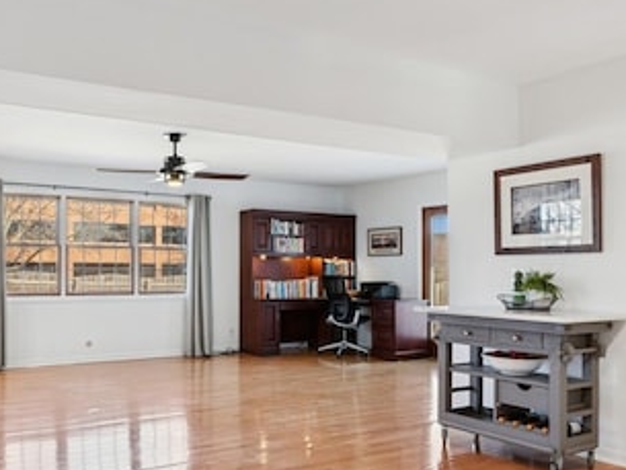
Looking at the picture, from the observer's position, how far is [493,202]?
5046 mm

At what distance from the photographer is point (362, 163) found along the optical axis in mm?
8509

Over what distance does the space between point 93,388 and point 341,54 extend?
13.9 ft

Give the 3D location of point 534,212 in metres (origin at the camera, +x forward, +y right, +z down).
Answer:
(4.78, 1.50, -0.14)

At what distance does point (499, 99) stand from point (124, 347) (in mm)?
5885

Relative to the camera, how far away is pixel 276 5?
11.2 ft

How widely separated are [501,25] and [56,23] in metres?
2.30

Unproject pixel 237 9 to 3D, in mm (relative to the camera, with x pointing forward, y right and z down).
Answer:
(3450, -395, -1134)

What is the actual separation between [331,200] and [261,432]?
629 centimetres

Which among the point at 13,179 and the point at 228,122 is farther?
the point at 13,179

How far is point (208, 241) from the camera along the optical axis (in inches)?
368

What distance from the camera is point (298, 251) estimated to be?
1007cm

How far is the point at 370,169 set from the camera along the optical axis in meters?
9.04

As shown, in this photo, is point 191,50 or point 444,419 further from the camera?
point 444,419

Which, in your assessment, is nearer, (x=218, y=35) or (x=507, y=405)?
(x=218, y=35)

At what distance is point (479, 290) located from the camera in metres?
5.11

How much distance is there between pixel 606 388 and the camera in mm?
4296

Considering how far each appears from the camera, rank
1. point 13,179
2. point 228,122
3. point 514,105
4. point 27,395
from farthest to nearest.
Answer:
1. point 13,179
2. point 27,395
3. point 514,105
4. point 228,122

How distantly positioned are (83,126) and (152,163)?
200 cm

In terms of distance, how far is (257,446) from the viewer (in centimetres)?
444

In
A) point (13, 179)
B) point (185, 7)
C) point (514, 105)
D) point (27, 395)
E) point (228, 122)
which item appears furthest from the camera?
point (13, 179)

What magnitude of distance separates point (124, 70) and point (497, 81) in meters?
2.68

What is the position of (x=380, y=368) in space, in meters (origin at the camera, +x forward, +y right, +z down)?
(8.16, 0.80, 1.63)
